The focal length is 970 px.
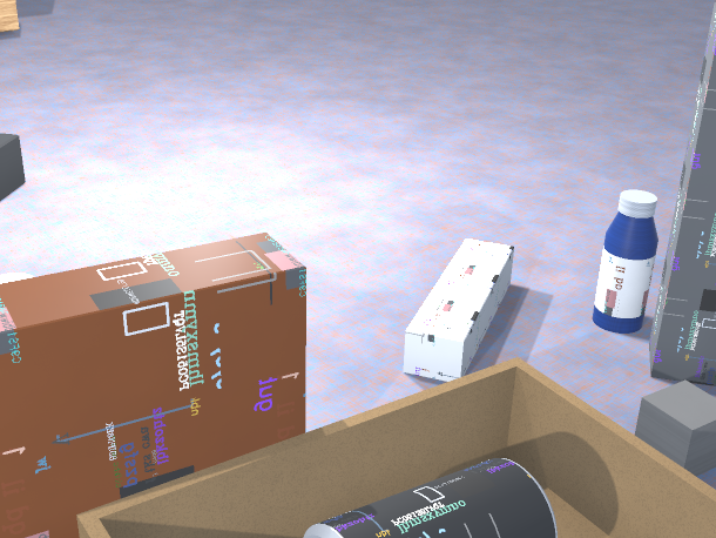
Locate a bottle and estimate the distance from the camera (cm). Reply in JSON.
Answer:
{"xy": [627, 264], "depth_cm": 80.1}

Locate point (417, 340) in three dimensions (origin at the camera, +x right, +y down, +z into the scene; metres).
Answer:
(0.046, 0.055, 0.746)

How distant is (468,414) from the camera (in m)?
0.626

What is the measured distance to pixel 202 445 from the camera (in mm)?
579

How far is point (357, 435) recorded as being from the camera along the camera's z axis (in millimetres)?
575

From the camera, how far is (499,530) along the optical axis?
0.474 meters

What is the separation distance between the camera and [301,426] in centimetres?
61.3

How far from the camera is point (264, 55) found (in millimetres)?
1652

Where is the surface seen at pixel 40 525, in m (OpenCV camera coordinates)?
(-0.179, 0.144, 0.545)

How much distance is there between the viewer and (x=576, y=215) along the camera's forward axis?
1.063 m

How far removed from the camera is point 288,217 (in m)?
1.034

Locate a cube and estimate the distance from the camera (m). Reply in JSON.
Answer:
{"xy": [687, 426], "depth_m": 0.630}
